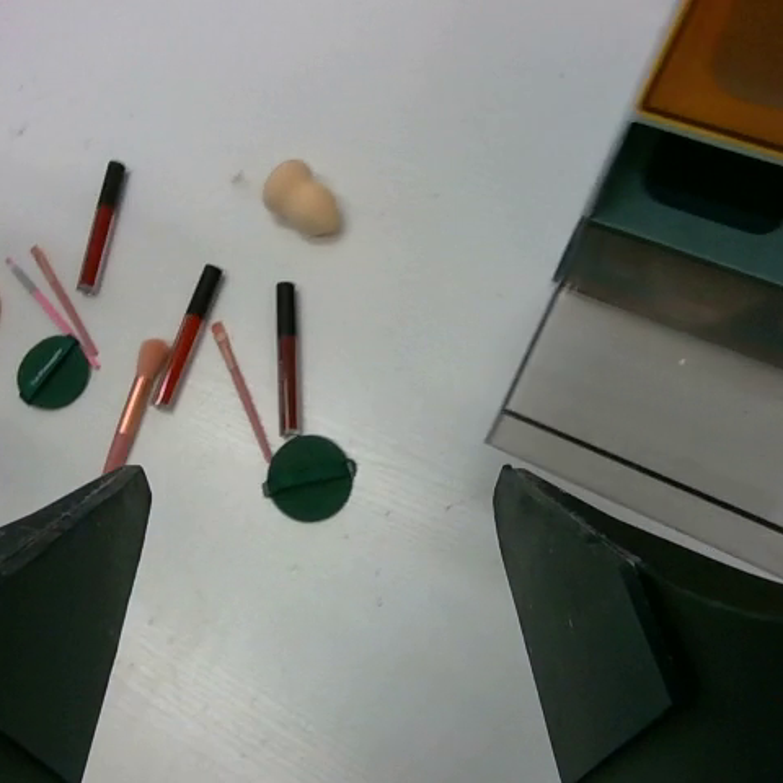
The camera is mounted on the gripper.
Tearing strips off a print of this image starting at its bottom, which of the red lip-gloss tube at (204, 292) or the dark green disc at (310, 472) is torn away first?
the dark green disc
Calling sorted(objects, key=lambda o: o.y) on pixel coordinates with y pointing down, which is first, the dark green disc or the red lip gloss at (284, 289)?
the red lip gloss
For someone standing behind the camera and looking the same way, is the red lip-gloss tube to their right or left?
left
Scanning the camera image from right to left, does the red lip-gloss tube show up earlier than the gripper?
no
